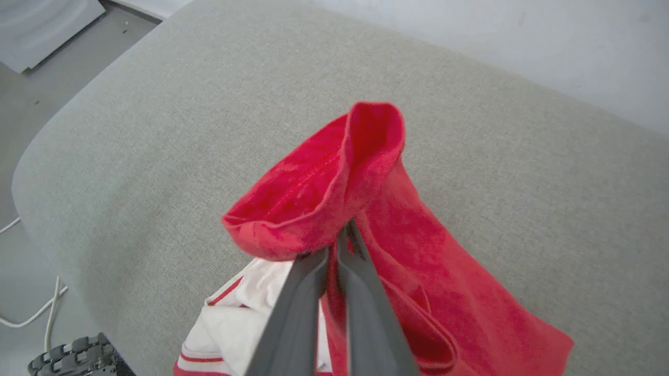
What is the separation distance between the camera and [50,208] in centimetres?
29.1

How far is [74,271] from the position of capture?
0.863 feet

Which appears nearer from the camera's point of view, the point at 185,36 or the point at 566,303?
the point at 566,303

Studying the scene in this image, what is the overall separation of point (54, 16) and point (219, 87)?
1319mm

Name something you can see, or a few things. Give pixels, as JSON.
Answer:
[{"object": "white cable", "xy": [54, 300]}]

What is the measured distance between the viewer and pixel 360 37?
1.154 ft

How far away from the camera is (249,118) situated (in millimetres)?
292

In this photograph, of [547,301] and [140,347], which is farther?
[140,347]

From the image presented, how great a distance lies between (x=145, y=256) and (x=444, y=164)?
302 mm

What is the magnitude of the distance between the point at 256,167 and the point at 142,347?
0.19 meters

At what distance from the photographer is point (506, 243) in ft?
0.68

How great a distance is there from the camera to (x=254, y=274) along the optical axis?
203mm

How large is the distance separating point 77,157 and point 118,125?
65 millimetres

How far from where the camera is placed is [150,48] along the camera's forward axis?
1.297ft

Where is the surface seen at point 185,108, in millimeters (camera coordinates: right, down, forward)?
(-178, -95, 312)

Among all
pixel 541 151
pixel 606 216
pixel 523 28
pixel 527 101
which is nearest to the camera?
pixel 606 216

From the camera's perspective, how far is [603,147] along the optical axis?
246mm

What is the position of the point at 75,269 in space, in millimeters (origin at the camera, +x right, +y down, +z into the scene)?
(-273, 87, 263)
